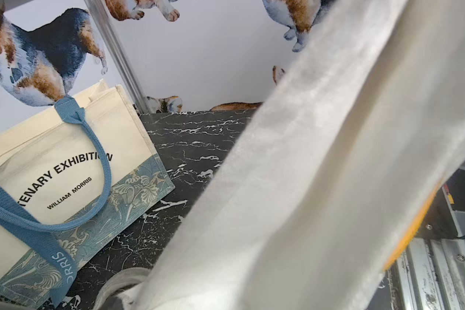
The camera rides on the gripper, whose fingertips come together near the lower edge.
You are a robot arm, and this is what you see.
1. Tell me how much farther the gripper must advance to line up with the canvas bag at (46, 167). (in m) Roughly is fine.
0.29
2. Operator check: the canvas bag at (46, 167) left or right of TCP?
left
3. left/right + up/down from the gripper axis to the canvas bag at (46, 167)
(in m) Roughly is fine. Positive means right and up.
(-0.27, -0.09)
